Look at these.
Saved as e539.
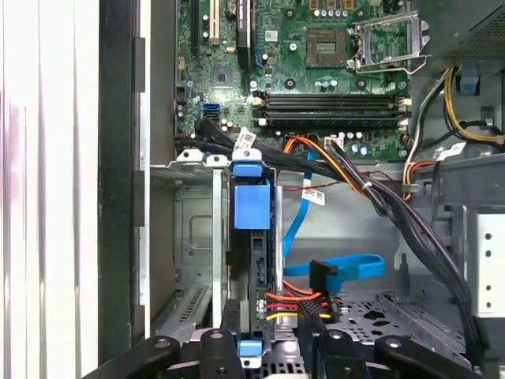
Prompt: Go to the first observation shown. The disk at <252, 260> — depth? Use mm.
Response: 192 millimeters

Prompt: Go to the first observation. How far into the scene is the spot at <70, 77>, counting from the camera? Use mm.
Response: 351 millimeters

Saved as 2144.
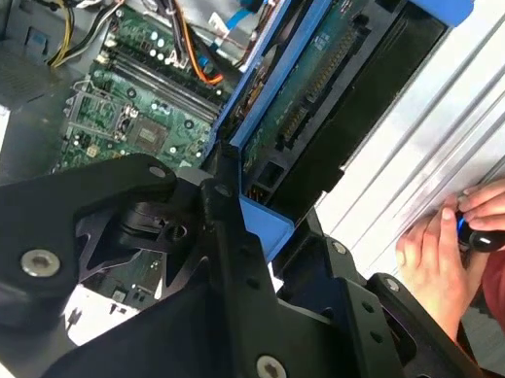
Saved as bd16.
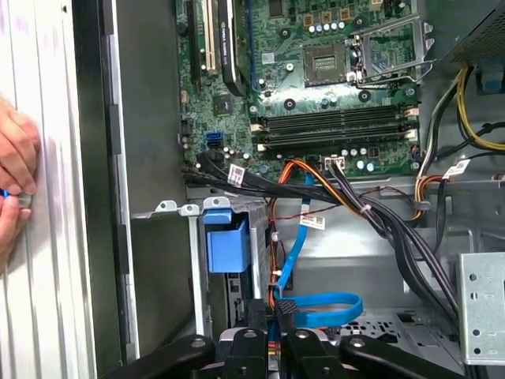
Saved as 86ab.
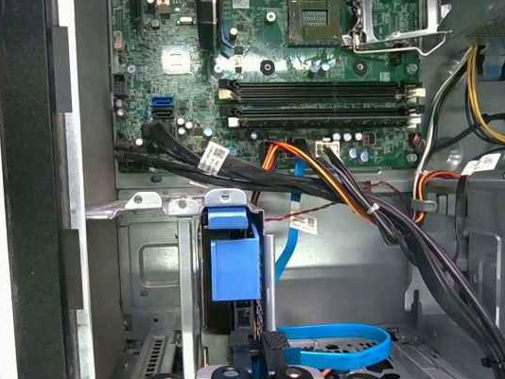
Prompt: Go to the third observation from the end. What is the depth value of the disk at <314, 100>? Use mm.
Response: 123 millimeters

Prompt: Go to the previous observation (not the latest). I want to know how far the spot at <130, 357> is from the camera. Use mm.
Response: 199 millimeters

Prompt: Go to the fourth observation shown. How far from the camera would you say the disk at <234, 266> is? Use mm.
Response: 160 millimeters

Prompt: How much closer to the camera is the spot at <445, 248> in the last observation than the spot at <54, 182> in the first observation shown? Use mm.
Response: 86 millimeters

